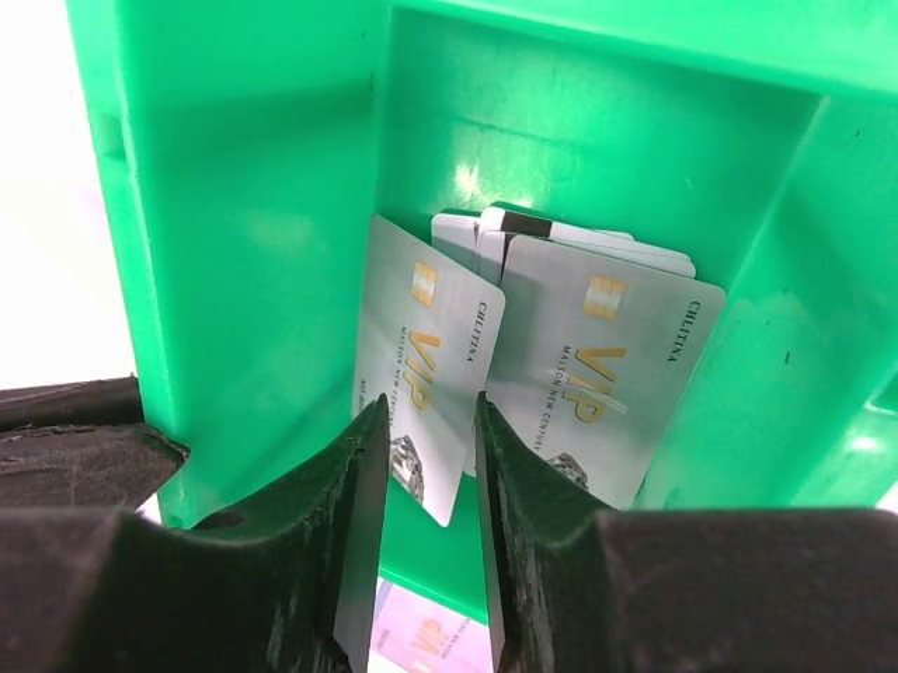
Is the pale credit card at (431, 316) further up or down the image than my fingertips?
up

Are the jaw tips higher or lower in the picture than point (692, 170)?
lower

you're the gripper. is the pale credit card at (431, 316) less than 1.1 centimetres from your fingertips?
no

